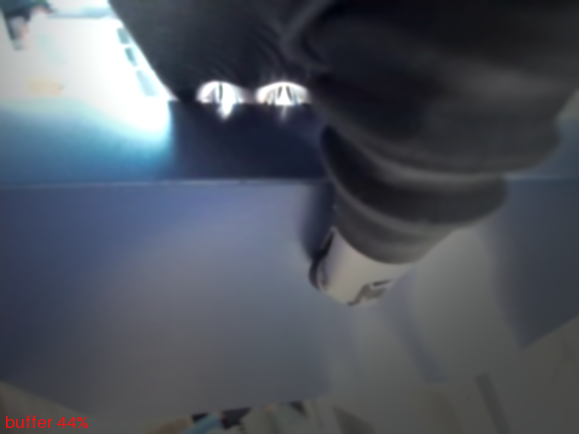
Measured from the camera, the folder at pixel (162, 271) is 8.9 cm away.
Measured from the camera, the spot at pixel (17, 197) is 6.1 cm away.
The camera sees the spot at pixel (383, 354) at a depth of 23.3 cm.
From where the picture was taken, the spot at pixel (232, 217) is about 7.6 cm away.
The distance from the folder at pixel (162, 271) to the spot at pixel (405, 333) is 18.8 cm.
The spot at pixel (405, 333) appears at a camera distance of 21.0 cm.
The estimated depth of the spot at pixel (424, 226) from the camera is 6.1 cm.
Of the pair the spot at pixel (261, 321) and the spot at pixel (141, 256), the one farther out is the spot at pixel (261, 321).
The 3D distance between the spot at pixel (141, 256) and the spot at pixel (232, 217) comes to 3.1 cm.
